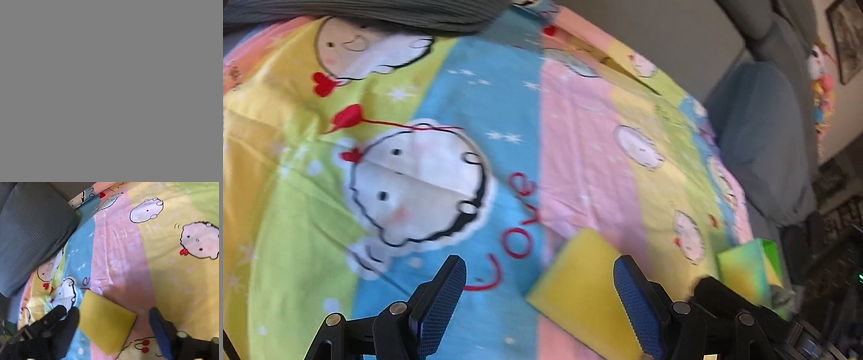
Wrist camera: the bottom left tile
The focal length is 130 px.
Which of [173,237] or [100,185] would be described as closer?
[173,237]

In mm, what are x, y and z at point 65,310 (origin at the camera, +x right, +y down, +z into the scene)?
(-62, 56, 167)

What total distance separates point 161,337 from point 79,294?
206mm

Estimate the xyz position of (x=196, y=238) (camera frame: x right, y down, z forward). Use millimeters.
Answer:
(123, -49, 147)

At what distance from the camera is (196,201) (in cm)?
16.7

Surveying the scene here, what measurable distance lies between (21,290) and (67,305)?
0.479 metres

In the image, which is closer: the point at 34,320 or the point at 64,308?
the point at 64,308

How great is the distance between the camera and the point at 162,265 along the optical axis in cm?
16.8

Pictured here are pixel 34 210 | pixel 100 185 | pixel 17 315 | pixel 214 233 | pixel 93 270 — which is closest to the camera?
pixel 214 233

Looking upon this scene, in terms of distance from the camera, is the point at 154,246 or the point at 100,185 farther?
the point at 100,185

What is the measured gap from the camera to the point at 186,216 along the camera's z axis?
17.0 cm

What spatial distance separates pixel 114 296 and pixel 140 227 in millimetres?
135

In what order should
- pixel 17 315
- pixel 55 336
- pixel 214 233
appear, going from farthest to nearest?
pixel 17 315 → pixel 214 233 → pixel 55 336

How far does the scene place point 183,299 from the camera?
5.21 inches

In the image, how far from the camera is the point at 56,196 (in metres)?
0.382

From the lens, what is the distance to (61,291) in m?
0.311

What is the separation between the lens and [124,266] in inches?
8.39

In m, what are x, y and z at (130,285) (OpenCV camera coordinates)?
(0.031, 0.021, 0.191)

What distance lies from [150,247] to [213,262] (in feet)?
0.331

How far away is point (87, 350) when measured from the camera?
7.29 inches

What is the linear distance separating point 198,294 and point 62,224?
41.4cm

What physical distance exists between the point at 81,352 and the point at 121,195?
396mm

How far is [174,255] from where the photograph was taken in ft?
0.532
